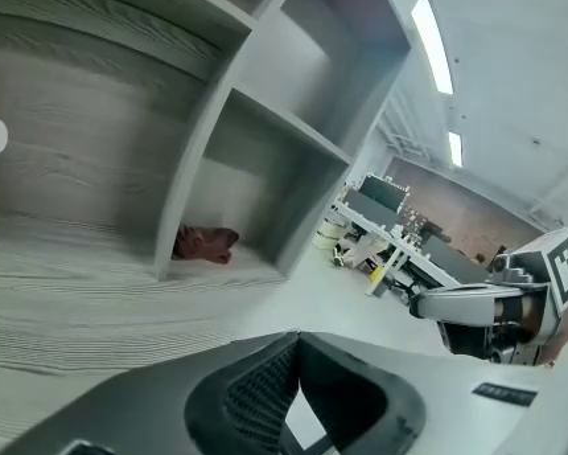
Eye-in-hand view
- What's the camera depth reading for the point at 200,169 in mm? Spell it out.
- Three hundred forty-five millimetres.
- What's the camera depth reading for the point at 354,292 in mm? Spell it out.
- Two thousand ninety-seven millimetres.
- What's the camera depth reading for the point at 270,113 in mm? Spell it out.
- Two hundred forty-eight millimetres.
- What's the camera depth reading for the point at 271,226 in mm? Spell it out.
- Five hundred millimetres.
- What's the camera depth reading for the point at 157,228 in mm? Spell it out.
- Three hundred forty-eight millimetres.
